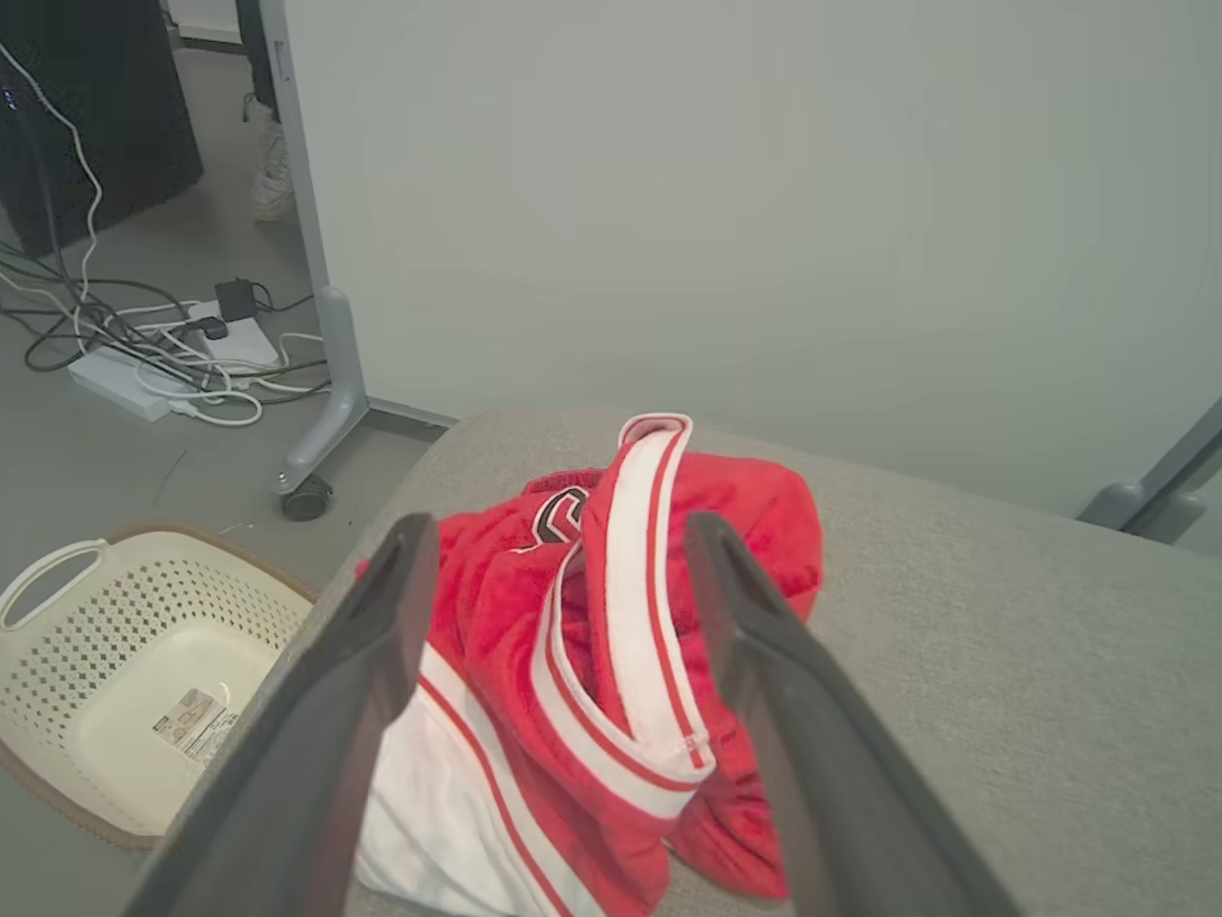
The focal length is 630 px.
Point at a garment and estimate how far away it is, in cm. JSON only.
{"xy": [637, 599], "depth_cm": 21.6}
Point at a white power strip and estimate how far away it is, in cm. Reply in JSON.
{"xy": [126, 378], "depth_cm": 101.6}
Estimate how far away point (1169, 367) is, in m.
0.568
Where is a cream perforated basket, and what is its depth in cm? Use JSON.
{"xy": [126, 662], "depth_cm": 65.6}
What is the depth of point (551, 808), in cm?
20.5
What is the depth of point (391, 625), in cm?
8.0
